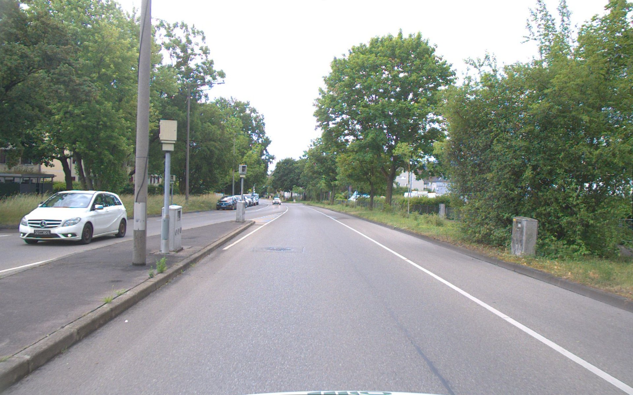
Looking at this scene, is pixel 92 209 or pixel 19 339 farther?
pixel 92 209

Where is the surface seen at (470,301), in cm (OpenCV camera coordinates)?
(225, 154, 803)

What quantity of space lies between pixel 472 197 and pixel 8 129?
2044 cm

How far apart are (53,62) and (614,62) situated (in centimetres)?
2273

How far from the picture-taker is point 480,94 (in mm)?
14716

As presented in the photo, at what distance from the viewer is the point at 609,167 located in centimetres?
1256

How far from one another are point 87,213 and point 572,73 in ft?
45.8

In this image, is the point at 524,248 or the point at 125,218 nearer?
the point at 524,248

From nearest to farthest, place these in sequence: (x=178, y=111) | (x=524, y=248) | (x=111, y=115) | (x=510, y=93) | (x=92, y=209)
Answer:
(x=524, y=248) → (x=510, y=93) → (x=92, y=209) → (x=111, y=115) → (x=178, y=111)

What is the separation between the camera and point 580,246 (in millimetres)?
12128

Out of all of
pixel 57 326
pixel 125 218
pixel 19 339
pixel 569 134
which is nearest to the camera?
pixel 19 339

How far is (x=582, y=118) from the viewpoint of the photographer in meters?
12.8

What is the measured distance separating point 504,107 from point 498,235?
3.32 m

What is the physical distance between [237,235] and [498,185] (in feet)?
31.3

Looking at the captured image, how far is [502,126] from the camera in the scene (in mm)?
14717

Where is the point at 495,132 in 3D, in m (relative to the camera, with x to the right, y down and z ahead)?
(4.69, -1.60, 14.40)

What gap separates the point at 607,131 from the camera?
39.6ft

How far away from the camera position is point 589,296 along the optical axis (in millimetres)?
8685

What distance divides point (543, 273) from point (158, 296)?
726cm

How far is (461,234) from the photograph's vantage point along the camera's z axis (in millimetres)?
17362

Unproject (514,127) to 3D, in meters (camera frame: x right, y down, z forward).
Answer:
(4.95, -1.63, 13.67)

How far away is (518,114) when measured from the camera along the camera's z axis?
13.8 m

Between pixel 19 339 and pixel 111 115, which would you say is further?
pixel 111 115
